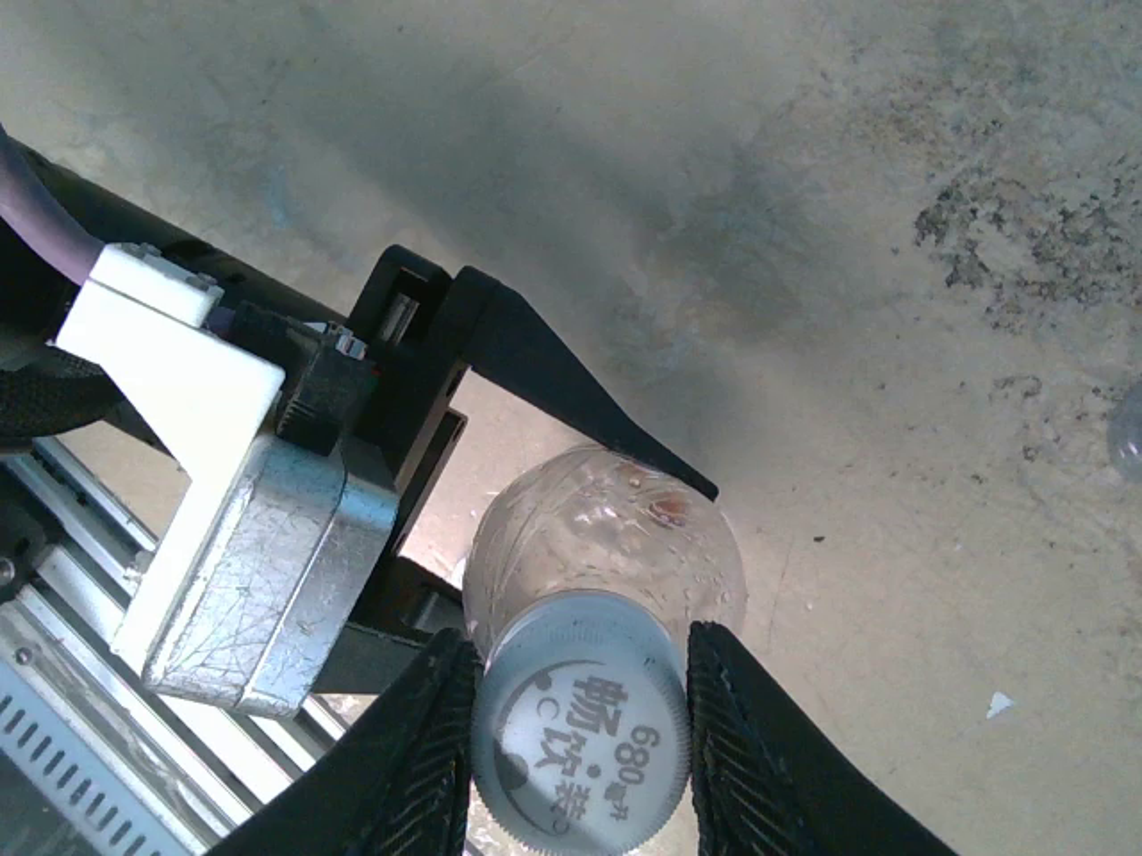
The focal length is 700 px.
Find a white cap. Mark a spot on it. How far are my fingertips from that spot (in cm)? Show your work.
Where the fingertips would meet: at (582, 662), depth ≈ 9.6 cm
White cap: at (580, 723), depth ≈ 8.8 cm
Ahead = object depth - fingertip depth = 8.8 - 9.6 = -0.8 cm
Right of the fingertips ≈ 0.0 cm
Down from the fingertips ≈ 0.5 cm
Distance = sqrt(ahead^2 + right^2 + down^2) = sqrt((-0.8)^2 + 0.0^2 + 0.5^2) = 0.9 cm
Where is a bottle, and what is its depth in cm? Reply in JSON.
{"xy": [577, 605], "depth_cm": 9.7}
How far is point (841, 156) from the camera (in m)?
0.337
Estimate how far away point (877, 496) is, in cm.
33.5
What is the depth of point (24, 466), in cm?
39.3
